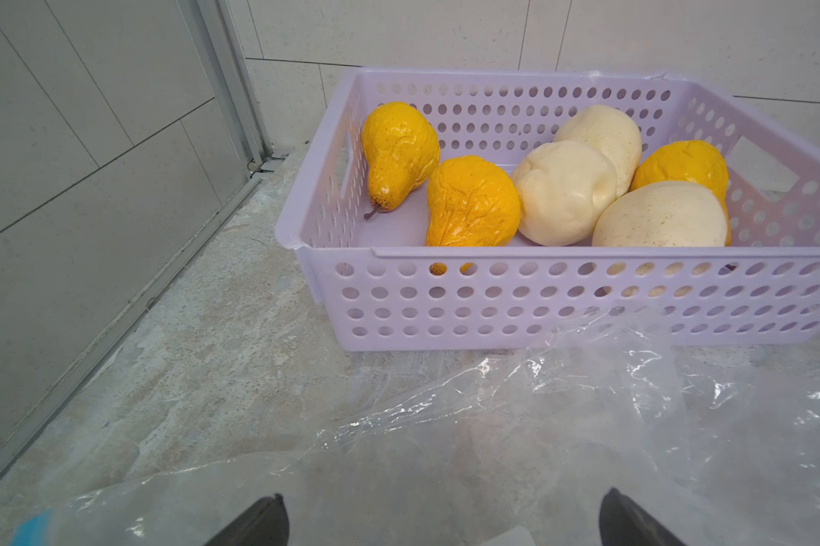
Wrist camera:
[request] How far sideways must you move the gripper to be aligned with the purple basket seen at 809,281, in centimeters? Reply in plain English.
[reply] Seen from the wrist camera, the purple basket seen at 809,281 is offset from the fingertips by 19.6 centimeters right.
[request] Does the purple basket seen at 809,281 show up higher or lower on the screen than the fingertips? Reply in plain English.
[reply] In the picture, the purple basket seen at 809,281 appears higher than the fingertips.
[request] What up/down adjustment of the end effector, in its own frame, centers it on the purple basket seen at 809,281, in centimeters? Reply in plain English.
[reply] For the arm to point straight at the purple basket seen at 809,281, its up/down shift in the tool frame is 2.1 centimeters up.
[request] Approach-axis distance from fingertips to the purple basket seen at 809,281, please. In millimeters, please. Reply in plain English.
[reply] Along the gripper's pointing direction, the purple basket seen at 809,281 lies ahead of the fingertips by 107 millimeters.
